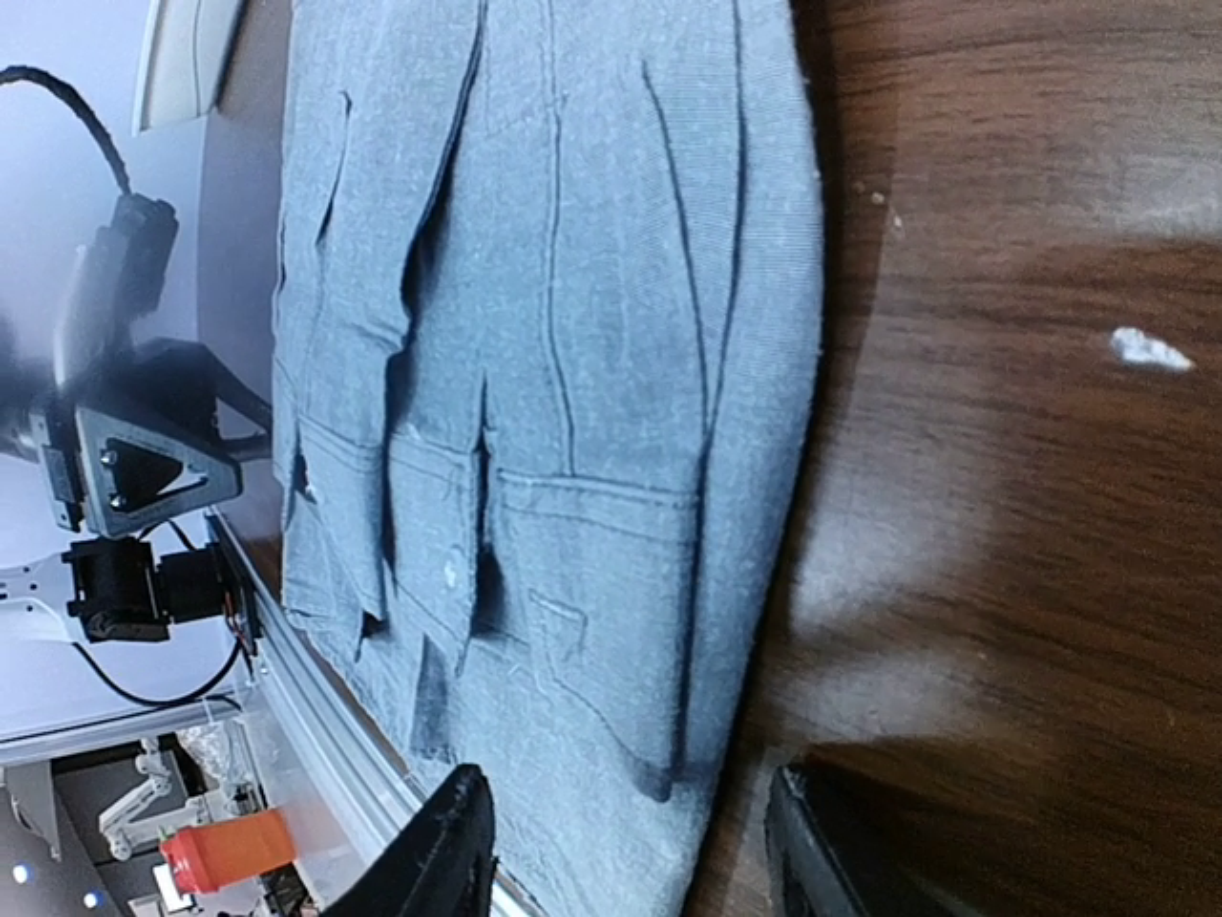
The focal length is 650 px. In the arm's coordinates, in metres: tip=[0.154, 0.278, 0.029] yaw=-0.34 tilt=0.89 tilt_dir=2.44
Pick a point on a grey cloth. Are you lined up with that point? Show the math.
Grey cloth: at (548, 300)
Spot straight below the gripper: (649, 791)
Offset right in the image ≈ -0.024 m
Offset up in the image ≈ 0.077 m
Image right, in the arm's axes = (cos(yaw), sin(yaw)) = (cos(-0.34), sin(-0.34)) = (0.943, -0.333)
Image up, in the arm's axes = (-sin(yaw), cos(yaw)) = (0.333, 0.943)
Move = offset right × image right + offset up × image up = -0.024 × (0.943, -0.333) + 0.077 × (0.333, 0.943) = (0.003, 0.081) m
Goal = tip + move = (0.154, 0.278) + (0.003, 0.081) = (0.157, 0.359) m
Distance to move = √(0.003² + 0.081²) = 0.081 m
Lined up (within 0.02 m)? 0.081 ≥ 0.02, so no
